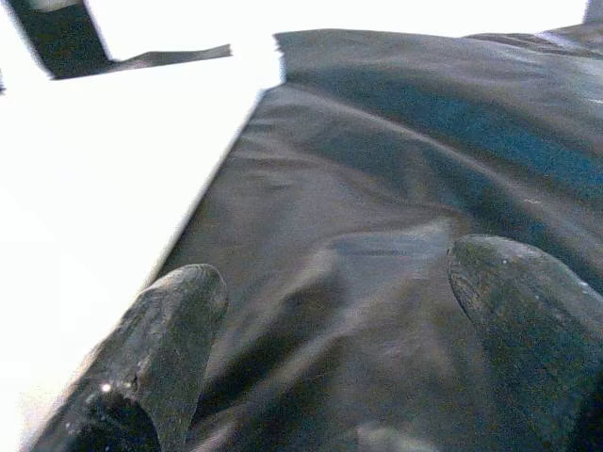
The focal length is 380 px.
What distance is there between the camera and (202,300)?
8.0cm

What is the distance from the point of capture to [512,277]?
0.233 ft

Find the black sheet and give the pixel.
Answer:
(396, 189)

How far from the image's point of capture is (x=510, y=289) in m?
0.07

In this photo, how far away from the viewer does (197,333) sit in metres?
0.07

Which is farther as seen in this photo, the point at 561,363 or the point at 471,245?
the point at 471,245

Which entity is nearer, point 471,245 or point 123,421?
point 123,421

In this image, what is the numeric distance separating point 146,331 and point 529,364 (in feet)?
0.21

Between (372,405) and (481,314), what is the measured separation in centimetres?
4.3

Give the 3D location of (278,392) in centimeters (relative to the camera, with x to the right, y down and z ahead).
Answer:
(-0.6, 4.5, 10.1)

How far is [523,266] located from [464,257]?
17mm

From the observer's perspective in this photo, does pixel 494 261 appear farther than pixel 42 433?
Yes

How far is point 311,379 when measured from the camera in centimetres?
10.3

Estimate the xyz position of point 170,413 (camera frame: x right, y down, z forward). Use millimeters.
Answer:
(-22, 32, 63)

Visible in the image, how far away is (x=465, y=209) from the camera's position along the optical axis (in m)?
0.14

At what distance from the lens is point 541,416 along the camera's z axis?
6.4cm

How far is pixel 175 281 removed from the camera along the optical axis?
7.8 centimetres

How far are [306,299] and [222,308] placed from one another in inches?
1.35
